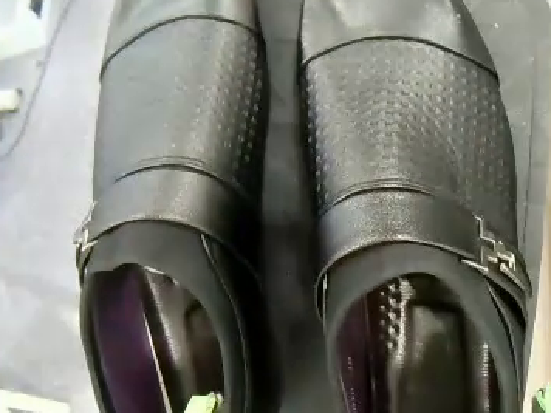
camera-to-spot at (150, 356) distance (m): 0.242
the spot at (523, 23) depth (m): 0.248
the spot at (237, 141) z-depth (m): 0.232
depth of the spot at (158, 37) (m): 0.245
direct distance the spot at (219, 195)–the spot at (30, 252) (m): 1.379
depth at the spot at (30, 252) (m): 1.427
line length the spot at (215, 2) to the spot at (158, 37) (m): 0.031
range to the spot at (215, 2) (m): 0.247
